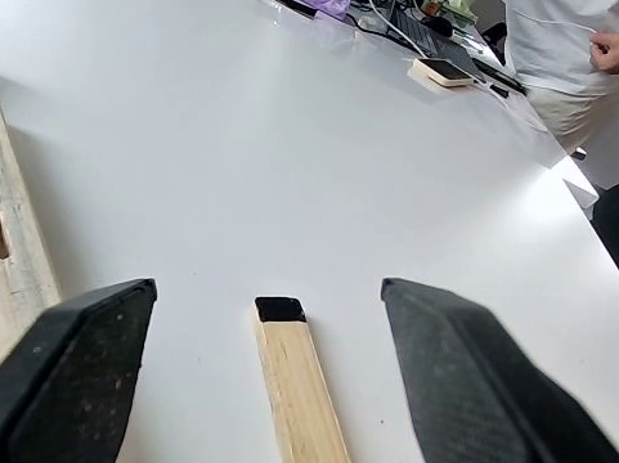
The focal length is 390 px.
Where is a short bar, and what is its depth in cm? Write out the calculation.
Position in the image: (310, 439)
Edge pixels: (276, 435), (337, 420)
Apparent size = √((337 - 276)² + (435 - 420)²) = 63 px
Real size ≈ 2.3 cm
Depth = focal length × real size / apparent size = 390 × 2.3 / 63 = 14.2 cm
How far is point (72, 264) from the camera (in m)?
0.158
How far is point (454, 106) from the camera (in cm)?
56.3
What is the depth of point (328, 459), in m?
0.134
